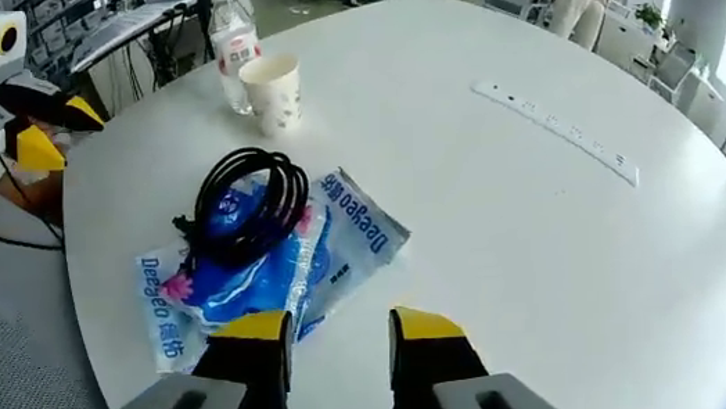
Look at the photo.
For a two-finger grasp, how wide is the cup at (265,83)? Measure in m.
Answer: 0.052
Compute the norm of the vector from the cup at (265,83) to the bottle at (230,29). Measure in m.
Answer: 0.095
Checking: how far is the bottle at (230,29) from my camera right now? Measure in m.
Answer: 0.290
